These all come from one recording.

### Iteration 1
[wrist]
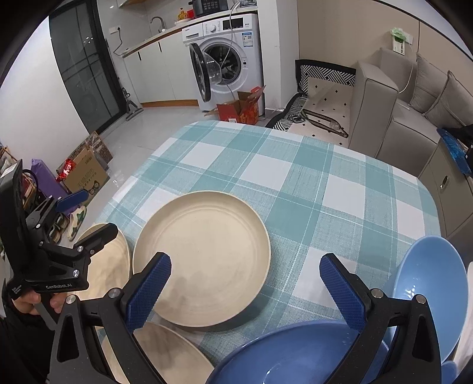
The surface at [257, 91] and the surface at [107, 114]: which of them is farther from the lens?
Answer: The farther one is the surface at [107, 114].
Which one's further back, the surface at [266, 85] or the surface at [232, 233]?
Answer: The surface at [266, 85], I'd say.
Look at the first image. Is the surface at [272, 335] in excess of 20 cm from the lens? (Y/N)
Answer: N
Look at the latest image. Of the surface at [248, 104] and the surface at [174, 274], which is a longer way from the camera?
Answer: That's the surface at [248, 104].

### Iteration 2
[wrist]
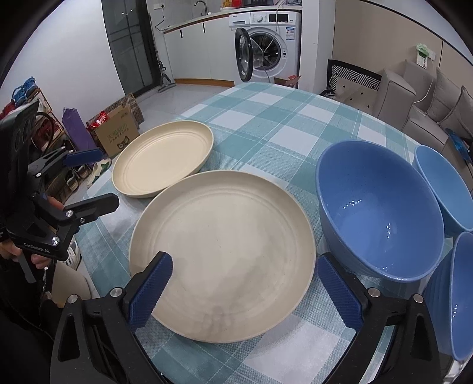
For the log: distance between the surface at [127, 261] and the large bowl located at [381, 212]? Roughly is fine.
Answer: It comes to 33 cm.
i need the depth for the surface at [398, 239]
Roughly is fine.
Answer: 15 cm or so.
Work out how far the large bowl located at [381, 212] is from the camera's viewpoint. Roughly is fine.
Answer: Its depth is about 18 cm.
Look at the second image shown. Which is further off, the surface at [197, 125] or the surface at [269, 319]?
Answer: The surface at [197, 125] sits farther back.

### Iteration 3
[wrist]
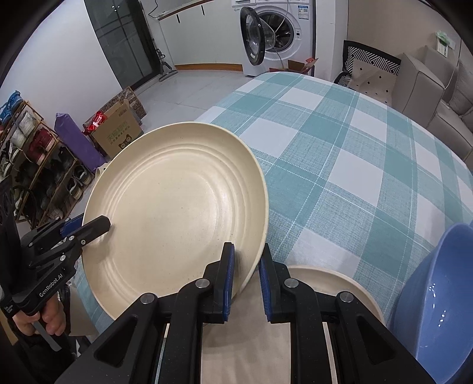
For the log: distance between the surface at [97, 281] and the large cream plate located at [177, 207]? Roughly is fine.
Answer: About 11 cm apart.
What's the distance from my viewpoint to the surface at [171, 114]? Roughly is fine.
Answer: Around 115 cm.
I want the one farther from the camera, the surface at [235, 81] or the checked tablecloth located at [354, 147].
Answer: The surface at [235, 81] is farther.
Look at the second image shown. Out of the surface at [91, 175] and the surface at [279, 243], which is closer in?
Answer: Closer: the surface at [279, 243]

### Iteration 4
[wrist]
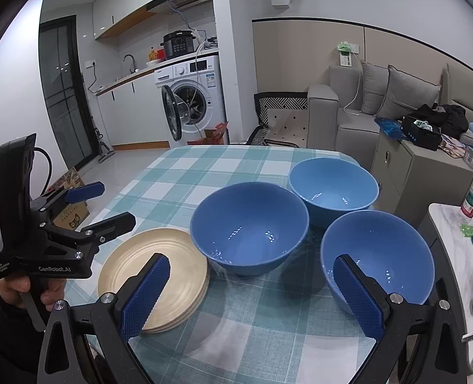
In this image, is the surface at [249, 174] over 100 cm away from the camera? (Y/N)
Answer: N

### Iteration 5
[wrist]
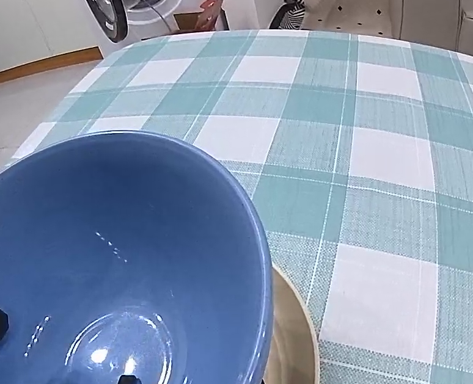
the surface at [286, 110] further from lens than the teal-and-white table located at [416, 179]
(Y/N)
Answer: Y

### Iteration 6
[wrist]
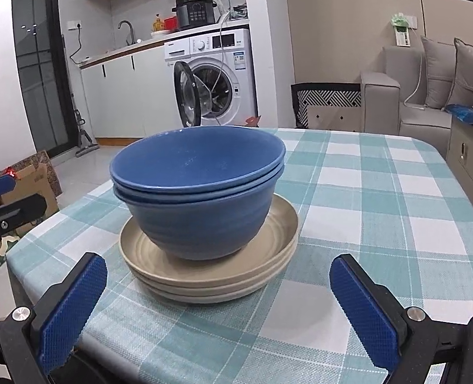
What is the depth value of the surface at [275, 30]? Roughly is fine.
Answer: Looks like 139 cm.
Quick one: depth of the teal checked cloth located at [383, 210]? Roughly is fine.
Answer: 33 cm or so.
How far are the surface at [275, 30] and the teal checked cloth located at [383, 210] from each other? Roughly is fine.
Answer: Somewhere around 143 cm.
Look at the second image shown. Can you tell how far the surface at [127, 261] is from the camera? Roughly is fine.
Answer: 19 cm, roughly.
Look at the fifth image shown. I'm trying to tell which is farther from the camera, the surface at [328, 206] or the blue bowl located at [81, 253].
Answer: The more distant is the surface at [328, 206].
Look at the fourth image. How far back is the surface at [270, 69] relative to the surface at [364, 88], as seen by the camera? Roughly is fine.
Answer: By about 42 cm.
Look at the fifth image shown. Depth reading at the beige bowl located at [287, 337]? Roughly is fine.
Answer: Maybe 18 cm.
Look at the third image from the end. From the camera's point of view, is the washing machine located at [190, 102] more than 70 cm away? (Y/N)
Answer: Y
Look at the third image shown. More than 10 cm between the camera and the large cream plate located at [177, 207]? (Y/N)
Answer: Y
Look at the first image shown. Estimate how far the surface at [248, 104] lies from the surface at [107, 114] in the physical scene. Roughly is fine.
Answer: ~182 cm
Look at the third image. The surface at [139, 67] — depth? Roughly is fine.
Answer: Roughly 138 cm from the viewpoint.
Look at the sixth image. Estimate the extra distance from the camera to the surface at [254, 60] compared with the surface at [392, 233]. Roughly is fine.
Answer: I'd say 114 cm.
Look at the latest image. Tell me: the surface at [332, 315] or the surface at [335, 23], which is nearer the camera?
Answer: The nearer one is the surface at [332, 315].
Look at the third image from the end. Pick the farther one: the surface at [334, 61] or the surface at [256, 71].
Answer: The surface at [256, 71] is the more distant one.
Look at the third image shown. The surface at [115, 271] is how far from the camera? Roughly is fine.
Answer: 13 cm, roughly.
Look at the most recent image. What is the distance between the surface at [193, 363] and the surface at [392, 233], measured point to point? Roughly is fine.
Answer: I'd say 26 cm.
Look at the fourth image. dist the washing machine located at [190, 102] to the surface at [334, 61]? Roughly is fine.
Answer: roughly 128 cm
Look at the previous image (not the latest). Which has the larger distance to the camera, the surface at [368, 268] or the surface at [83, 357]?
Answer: My answer is the surface at [368, 268].
